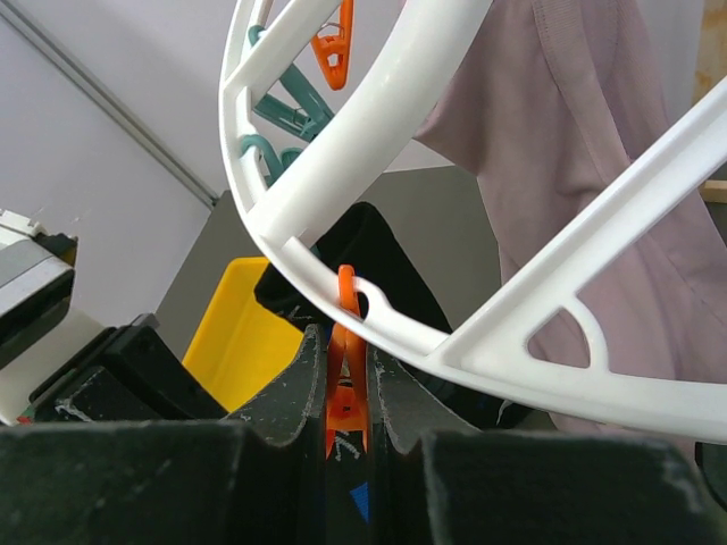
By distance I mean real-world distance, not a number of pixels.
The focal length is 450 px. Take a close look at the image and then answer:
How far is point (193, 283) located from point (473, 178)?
1.868 ft

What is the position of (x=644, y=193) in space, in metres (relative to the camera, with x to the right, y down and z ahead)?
(0.060, -0.018, 0.095)

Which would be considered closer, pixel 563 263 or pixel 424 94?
pixel 563 263

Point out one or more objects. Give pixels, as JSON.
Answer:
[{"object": "round white plastic hanger ring", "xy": [341, 148]}]

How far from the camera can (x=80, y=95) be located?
2.687 feet

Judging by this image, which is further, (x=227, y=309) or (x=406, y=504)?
(x=227, y=309)

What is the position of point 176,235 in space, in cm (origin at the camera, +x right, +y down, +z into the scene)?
(-42.4, -9.2, 100.7)

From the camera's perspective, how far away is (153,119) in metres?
0.88

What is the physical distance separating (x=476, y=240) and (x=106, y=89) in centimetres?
74.8

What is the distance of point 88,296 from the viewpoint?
851 mm

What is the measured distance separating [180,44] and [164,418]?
2.215 feet

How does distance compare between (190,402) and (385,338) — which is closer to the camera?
(385,338)

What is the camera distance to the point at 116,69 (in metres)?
0.79

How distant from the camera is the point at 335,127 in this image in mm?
138

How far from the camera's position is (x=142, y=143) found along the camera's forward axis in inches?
36.18

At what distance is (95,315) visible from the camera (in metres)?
0.86

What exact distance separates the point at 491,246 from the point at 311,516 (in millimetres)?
589

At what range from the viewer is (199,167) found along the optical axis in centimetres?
98.5
